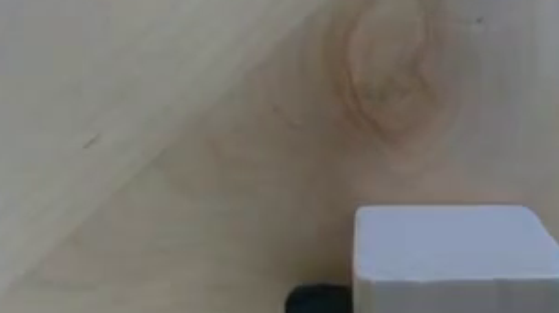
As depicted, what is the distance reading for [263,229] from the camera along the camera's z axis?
0.099m

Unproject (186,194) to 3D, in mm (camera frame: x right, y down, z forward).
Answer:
(-15, 6, 99)

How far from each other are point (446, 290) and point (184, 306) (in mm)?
51

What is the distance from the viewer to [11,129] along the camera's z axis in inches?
3.91

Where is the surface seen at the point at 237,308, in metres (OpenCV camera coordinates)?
(-0.007, 0.026, 0.104)

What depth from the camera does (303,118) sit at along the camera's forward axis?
3.70 inches

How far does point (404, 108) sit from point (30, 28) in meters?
0.056

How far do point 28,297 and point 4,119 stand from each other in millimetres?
30

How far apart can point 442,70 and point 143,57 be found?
4.5 cm

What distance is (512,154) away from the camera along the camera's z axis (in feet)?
0.301

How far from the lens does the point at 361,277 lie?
7.2 cm

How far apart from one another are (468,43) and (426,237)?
30 mm

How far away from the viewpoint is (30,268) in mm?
105

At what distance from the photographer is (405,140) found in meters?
0.093

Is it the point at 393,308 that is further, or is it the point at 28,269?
the point at 28,269

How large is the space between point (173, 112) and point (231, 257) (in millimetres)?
25

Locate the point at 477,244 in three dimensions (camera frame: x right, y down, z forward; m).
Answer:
(0.028, 0.012, 0.080)

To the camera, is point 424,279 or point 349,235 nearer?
point 424,279

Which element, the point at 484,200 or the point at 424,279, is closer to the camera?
the point at 424,279

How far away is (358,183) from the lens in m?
0.096

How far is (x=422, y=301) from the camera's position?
71mm
